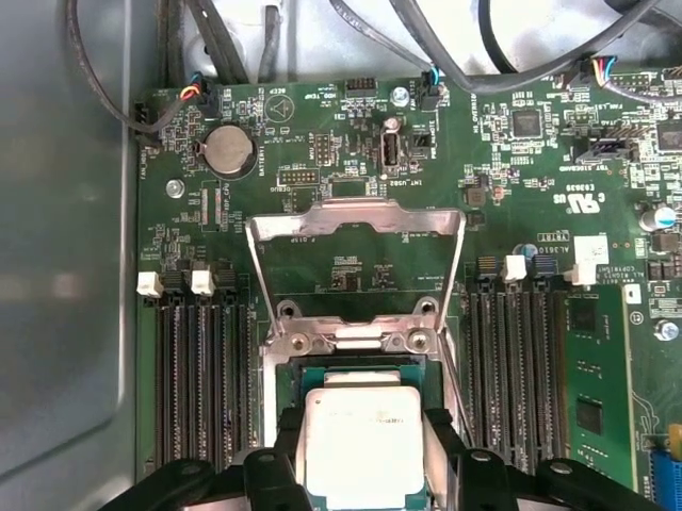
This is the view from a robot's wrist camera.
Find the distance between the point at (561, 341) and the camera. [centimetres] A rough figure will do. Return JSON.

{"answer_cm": 16}

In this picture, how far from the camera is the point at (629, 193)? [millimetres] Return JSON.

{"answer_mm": 169}

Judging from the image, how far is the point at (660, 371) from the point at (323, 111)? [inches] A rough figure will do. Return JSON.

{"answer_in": 7}

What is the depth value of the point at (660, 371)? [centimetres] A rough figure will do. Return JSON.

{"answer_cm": 16}

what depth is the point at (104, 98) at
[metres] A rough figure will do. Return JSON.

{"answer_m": 0.15}

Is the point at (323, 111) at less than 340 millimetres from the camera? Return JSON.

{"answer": true}

